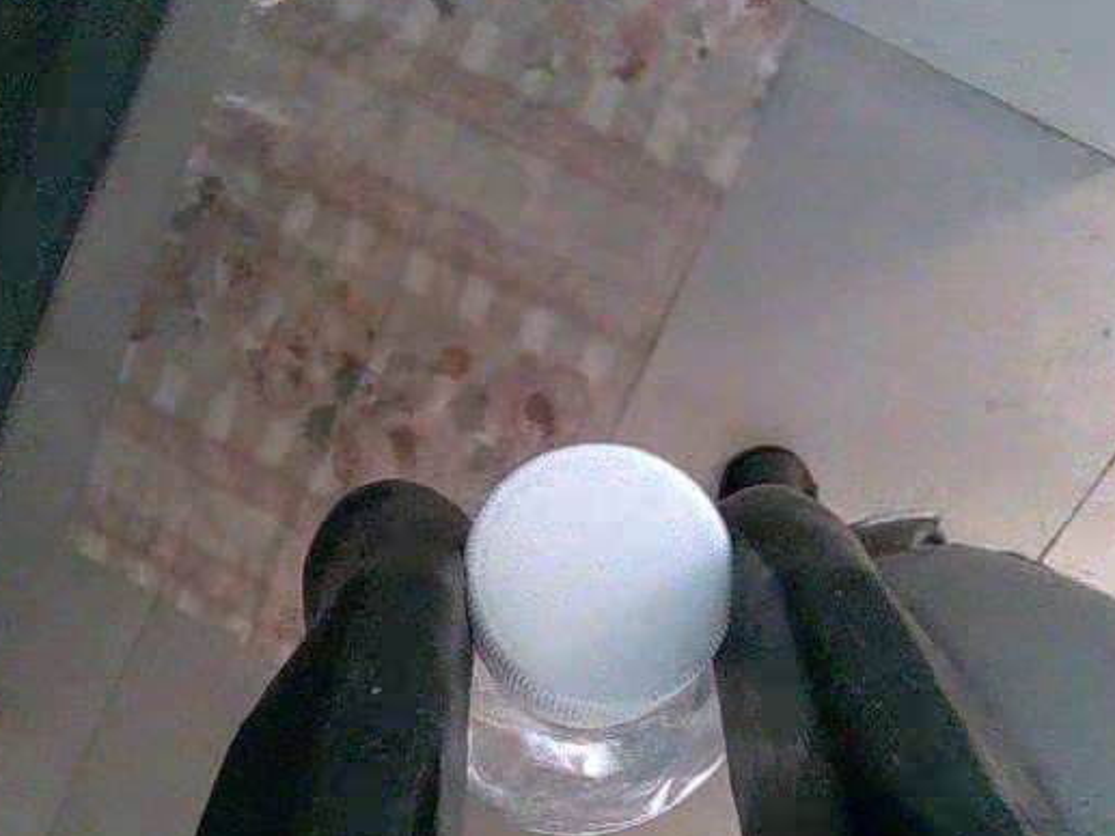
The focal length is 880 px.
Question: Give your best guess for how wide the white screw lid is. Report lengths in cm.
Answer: around 2.6 cm

